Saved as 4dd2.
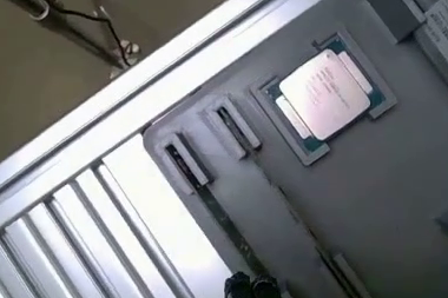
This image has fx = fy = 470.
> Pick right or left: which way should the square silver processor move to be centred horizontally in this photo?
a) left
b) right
a
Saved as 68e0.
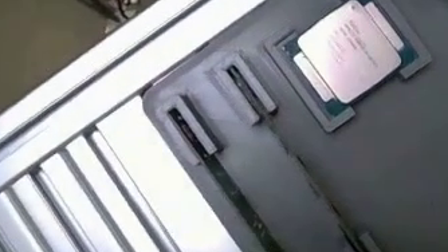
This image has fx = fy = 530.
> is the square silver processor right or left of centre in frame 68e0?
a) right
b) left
a
